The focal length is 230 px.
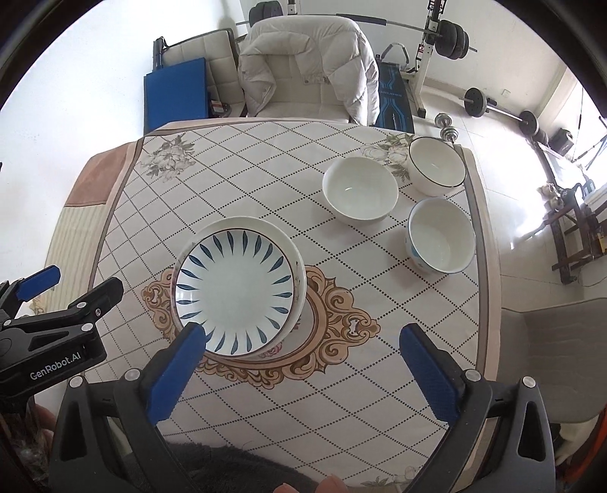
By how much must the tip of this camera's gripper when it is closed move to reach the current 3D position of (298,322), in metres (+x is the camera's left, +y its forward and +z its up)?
(0.005, 0.195, -0.054)

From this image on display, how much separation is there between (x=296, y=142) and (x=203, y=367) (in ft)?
1.44

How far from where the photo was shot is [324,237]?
359 mm

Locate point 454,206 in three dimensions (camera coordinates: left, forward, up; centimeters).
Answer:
(-22.8, 29.0, 7.7)

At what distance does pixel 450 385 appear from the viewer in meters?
0.07

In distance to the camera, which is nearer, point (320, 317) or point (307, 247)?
point (320, 317)

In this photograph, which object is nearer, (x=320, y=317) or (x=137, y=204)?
(x=320, y=317)

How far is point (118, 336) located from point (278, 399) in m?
0.33

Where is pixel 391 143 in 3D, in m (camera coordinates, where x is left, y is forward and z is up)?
(-0.182, 0.407, 0.232)

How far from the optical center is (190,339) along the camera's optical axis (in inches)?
3.76

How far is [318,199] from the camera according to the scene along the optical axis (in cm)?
38.0

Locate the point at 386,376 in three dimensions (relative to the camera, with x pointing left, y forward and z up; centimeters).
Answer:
(-12.2, 28.9, -16.9)

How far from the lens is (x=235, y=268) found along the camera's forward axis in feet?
1.09

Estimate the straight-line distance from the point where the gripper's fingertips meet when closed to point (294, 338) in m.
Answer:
0.20

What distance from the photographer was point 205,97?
2.533 feet

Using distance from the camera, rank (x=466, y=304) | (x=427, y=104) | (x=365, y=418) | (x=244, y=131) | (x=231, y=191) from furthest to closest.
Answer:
(x=427, y=104) → (x=244, y=131) → (x=231, y=191) → (x=466, y=304) → (x=365, y=418)

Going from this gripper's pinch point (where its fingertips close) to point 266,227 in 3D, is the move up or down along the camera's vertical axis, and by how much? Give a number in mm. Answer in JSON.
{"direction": "up", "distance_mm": 80}

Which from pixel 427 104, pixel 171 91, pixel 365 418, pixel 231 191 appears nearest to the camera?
pixel 365 418

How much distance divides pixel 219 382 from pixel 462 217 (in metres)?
0.44

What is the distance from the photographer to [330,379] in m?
0.30

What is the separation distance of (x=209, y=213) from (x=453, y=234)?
41.8 centimetres

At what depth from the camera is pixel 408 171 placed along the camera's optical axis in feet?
1.18

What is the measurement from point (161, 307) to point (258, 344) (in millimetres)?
200

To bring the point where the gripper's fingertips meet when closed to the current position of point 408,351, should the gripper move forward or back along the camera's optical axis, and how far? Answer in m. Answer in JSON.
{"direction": "back", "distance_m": 0.029}

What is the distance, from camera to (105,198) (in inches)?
17.67

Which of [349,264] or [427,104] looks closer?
[349,264]

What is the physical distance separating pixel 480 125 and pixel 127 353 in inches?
97.43
